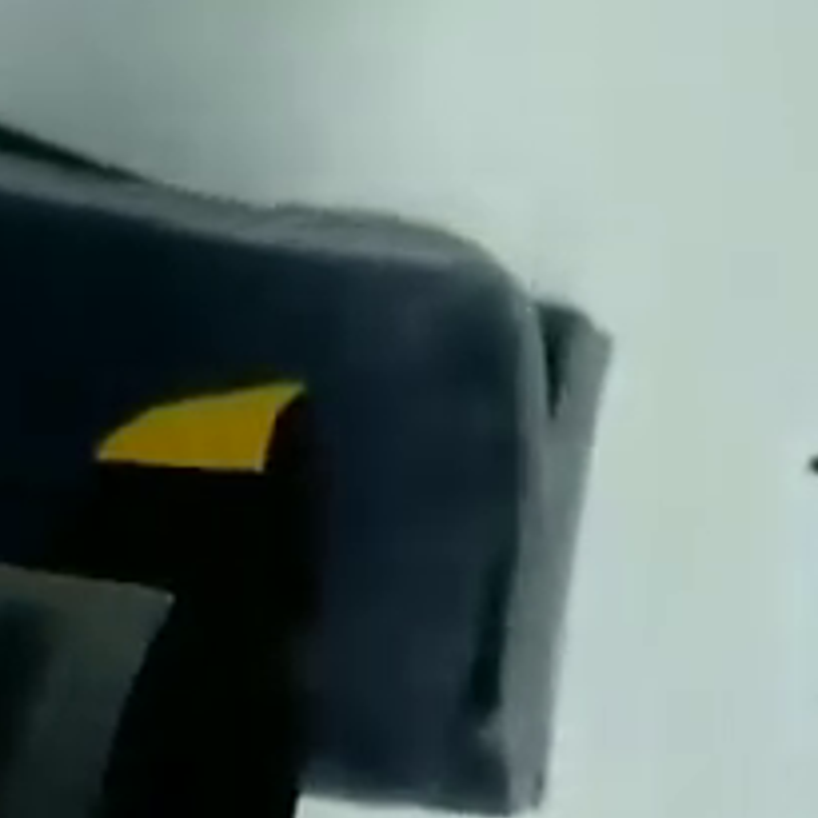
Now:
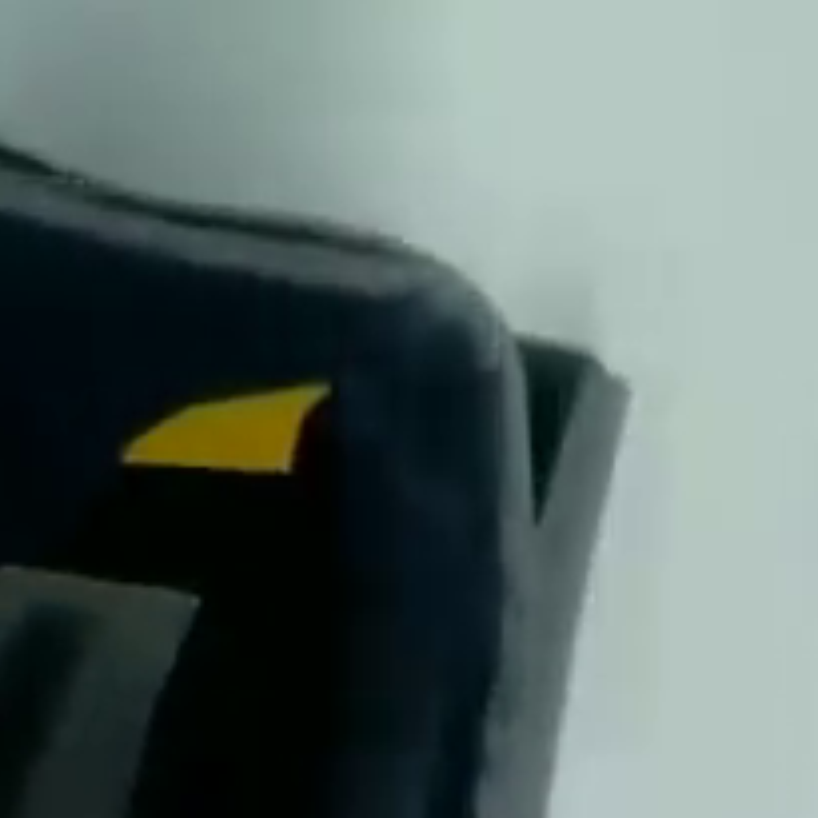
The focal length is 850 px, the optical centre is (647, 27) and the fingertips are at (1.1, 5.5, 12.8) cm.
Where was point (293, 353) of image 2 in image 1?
[340, 324]
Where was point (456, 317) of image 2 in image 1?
[486, 285]
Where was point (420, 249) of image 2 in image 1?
[451, 230]
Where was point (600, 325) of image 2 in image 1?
[587, 290]
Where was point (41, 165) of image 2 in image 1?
[117, 170]
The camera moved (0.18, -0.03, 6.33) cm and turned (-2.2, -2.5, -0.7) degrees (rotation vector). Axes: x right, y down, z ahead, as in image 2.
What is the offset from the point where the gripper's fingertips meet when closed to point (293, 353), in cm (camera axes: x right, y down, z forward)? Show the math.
In image 1: (340, 324)
Lens distortion: too large to triangulate
Depth by eye ≈ 15.1 cm
Right of the camera ≈ -7.1 cm
Down from the camera ≈ 6.5 cm
Offset = (right, down, depth) - fingertips = (-7.1, 6.5, 15.1) - (1.1, 5.5, 12.8) = (-8.2, 1.0, 2.3) cm
Is that point where the fingertips would close? no
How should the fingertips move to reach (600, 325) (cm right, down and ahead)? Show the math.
In image 1: (587, 290)
Lens distortion: small
Without the rotation = (587, 290) rotated by (2.2, 2.5, 0.7) degrees = (622, 254)
Shift in y = 254 - 325 = -71 px
Pixels from centre = 254 - 27 = 227 px
Depth = (focal length × move down - pixels from centre × move ahead) / shift = (850 × (-0.03) - 227 × 6.33) / (-71) = (-25.5 - 1436.91) / (-71) = -1462.41 / (-71) = 20.6 cm
Right of the camera ≈ -1.2 cm
Down from the camera ≈ 7.6 cm
Offset = (right, down, depth) - fingertips = (-1.2, 7.6, 20.6) - (1.1, 5.5, 12.8) = (-2.3, 2.1, 7.8) cm
Is that point where the fingertips would close? no
